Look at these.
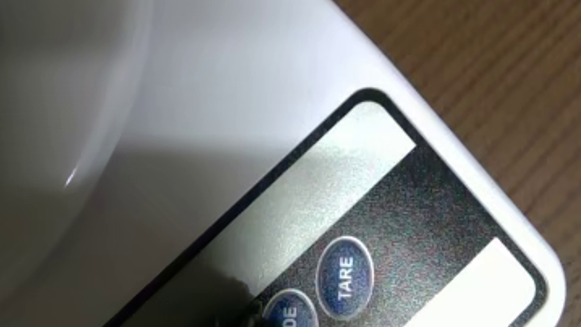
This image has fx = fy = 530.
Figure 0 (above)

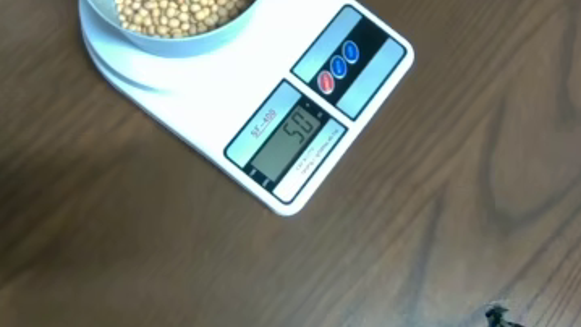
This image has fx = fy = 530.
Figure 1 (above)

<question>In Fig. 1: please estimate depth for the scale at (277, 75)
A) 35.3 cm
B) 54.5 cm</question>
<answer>A</answer>
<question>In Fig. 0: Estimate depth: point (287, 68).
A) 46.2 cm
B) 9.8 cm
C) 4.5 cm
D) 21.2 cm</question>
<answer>B</answer>
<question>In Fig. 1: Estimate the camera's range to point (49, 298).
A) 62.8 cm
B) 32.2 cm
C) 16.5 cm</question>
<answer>B</answer>
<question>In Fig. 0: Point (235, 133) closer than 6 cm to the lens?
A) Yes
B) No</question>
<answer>B</answer>
